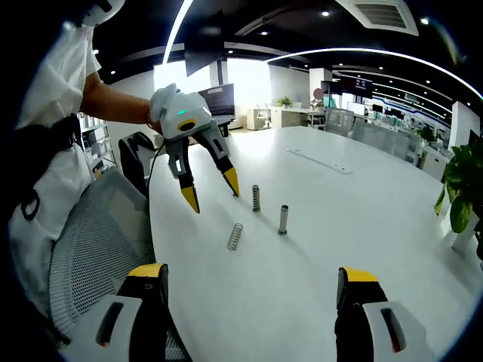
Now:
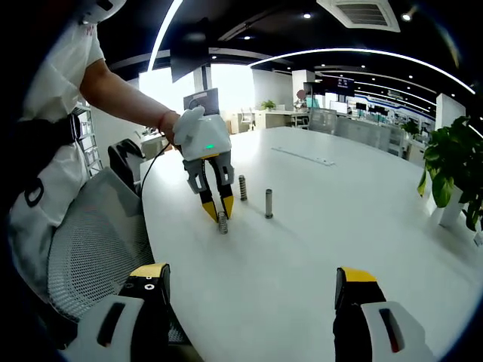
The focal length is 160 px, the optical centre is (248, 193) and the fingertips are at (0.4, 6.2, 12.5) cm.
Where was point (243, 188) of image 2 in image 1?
[256, 199]
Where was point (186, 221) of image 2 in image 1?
[192, 226]
